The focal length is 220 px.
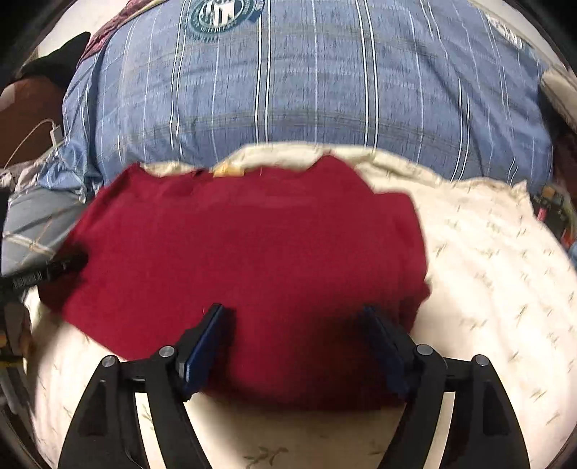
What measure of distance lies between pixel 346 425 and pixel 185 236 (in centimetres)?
15.3

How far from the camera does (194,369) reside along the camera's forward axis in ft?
0.216

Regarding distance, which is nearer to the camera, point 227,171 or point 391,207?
point 391,207

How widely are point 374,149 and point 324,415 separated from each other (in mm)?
310

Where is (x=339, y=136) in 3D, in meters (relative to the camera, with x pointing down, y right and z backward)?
(-0.152, 0.066, -0.279)

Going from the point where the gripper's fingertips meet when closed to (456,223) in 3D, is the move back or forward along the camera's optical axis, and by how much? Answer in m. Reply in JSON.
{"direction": "forward", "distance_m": 0.064}

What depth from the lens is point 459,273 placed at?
14.6 cm

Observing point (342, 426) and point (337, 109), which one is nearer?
point (342, 426)

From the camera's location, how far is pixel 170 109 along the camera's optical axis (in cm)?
28.0

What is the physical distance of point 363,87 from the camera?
242mm

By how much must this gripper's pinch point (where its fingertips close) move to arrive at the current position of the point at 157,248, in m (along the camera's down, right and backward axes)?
(-0.035, -0.099, -0.011)

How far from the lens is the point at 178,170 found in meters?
0.318

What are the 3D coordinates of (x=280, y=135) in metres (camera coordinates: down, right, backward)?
(-0.157, -0.017, -0.288)

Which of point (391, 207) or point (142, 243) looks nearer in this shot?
point (142, 243)

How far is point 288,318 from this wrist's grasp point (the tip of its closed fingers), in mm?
24

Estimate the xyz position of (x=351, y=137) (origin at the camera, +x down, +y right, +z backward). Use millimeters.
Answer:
(-152, 83, -277)

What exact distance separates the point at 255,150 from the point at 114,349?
28.6cm

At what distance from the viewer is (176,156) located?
31.5cm

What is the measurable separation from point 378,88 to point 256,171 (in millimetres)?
213

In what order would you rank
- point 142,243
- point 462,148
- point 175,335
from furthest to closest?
point 462,148 → point 142,243 → point 175,335

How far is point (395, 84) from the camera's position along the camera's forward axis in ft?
0.751

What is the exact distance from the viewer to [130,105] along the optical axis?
0.276 metres

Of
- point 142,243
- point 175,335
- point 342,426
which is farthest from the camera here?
point 142,243

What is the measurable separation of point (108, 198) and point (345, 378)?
1.072 feet

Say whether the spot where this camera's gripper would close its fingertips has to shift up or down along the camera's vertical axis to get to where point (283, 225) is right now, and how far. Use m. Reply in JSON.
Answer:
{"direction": "up", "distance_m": 0.050}

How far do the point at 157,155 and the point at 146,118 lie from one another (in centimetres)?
8.0

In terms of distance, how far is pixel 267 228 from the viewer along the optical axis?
0.141 metres
